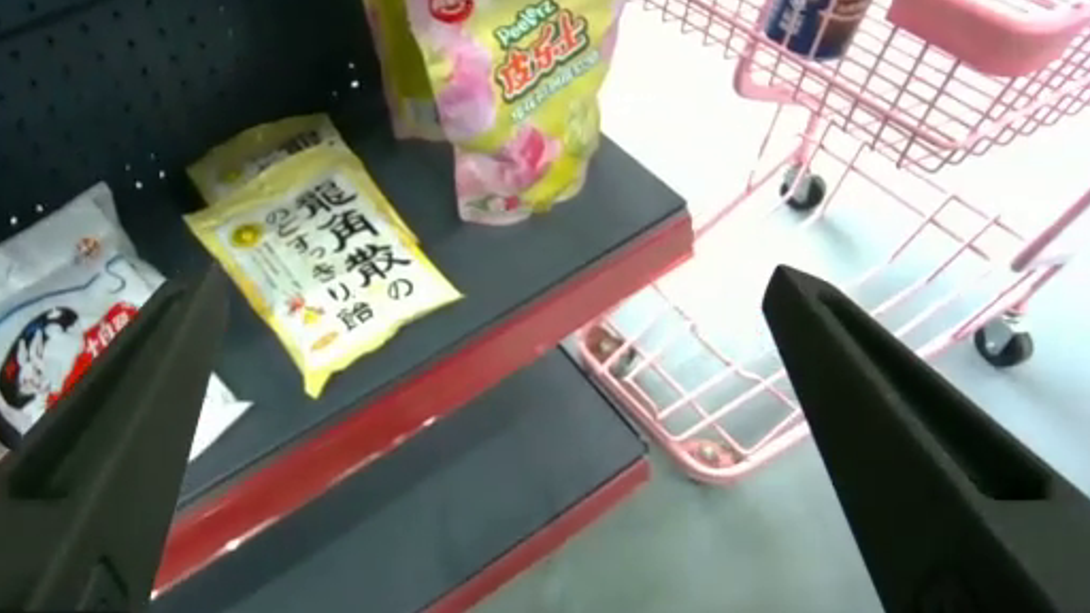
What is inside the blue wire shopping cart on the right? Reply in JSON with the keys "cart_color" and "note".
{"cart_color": "pink", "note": "The cart is pink, not blue; its upper basket holds a dark can-like container."}
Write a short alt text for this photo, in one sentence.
Bags of packaged sweets and snacks sit on a dark store shelf, seen between two black gripper fingers.
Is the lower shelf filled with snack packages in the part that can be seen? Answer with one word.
No
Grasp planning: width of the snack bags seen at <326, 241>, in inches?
Somewhere near 5.1 in.
